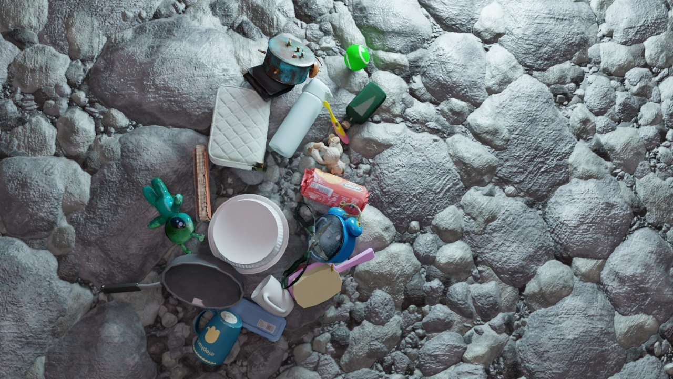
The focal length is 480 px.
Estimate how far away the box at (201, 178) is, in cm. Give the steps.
Edge pixels: (199, 144), (204, 221)
Actual size parallel to the image plane: about 18.5 cm
Size in the image = sqrt((204 - 199)^2 + (221 - 144)^2) = 77 px
Distance from the camera = focal length * actual size / size in the image = 480 * 18.5 / 77 = 115.3 cm
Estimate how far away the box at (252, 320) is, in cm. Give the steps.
Edge pixels: (225, 309), (280, 337)
Actual size parallel to the image plane: about 14.8 cm
Size in the image = sqrt((280 - 225)^2 + (337 - 309)^2) = 62 px
Distance from the camera = focal length * actual size / size in the image = 480 * 14.8 / 62 = 114.6 cm
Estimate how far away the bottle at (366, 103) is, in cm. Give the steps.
Edge pixels: (380, 88), (343, 127)
Actual size parallel to the image plane: about 13.9 cm
Size in the image = sqrt((380 - 343)^2 + (127 - 88)^2) = 54 px
Distance from the camera = focal length * actual size / size in the image = 480 * 13.9 / 54 = 123.6 cm
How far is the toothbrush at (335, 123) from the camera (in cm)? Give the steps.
Edge pixels: (323, 101), (347, 143)
Actual size parallel to the image plane: about 12.3 cm
Size in the image = sqrt((347 - 323)^2 + (143 - 101)^2) = 48 px
Distance from the camera = focal length * actual size / size in the image = 480 * 12.3 / 48 = 123.0 cm
